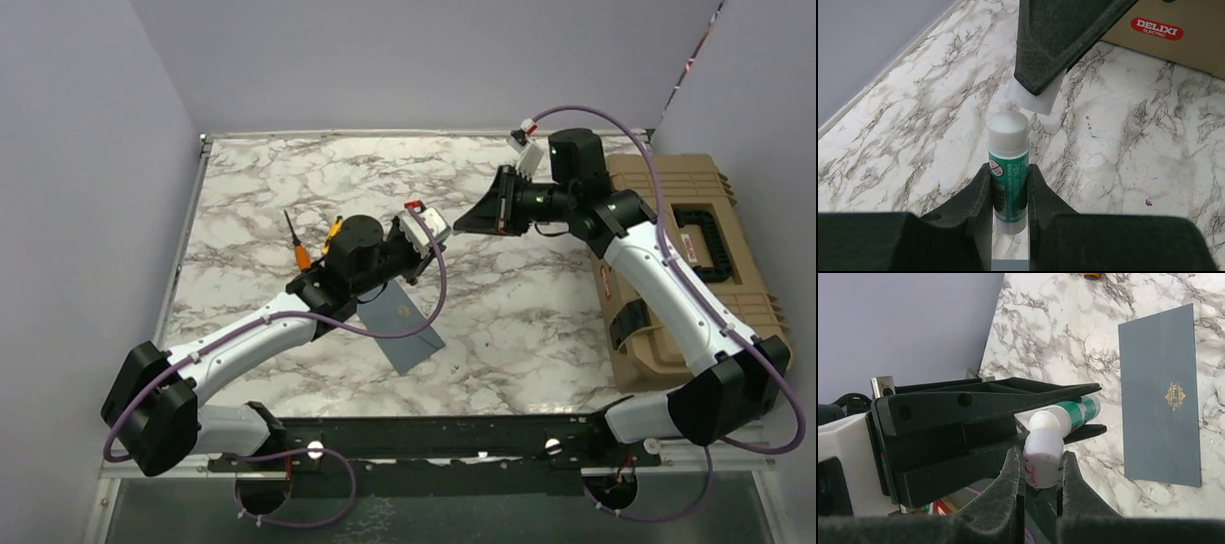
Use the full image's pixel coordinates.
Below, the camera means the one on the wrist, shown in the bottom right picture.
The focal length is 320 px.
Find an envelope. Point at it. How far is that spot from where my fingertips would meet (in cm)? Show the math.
Where the fingertips would meet: at (1050, 457), depth ~ 14.9 cm
Envelope: at (1163, 397), depth ~ 41.0 cm
Forward = object depth - fingertip depth = 41.0 - 14.9 = 26.1 cm
Right of the fingertips ~ 13.6 cm
Down from the fingertips ~ -4.3 cm
Straight-line distance = sqrt(forward**2 + right**2 + down**2) = sqrt(26.1**2 + 13.6**2 + (-4.3)**2) = 29.7 cm
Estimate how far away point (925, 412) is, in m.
0.17
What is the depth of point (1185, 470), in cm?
39.1
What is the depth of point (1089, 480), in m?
0.51
